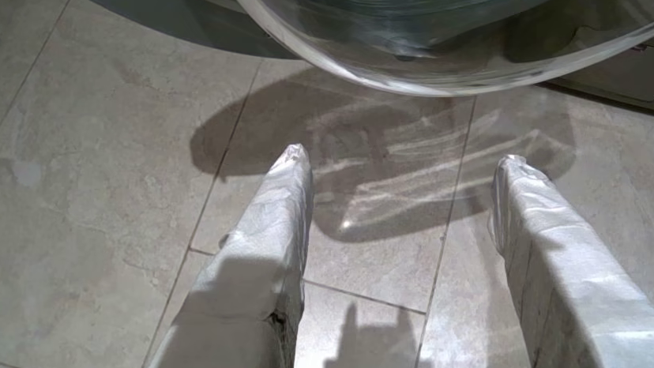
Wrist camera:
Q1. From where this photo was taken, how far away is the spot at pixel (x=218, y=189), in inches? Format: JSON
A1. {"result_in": 29}

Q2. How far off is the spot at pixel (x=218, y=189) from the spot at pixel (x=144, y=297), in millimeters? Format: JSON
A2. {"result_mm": 173}

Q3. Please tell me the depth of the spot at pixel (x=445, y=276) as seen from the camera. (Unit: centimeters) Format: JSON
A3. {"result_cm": 68}

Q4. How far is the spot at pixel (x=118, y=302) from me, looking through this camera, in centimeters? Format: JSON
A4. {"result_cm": 69}

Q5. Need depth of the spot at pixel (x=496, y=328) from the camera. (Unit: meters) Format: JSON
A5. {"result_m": 0.65}

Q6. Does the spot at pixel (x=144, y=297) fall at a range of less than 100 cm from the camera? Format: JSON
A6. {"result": true}

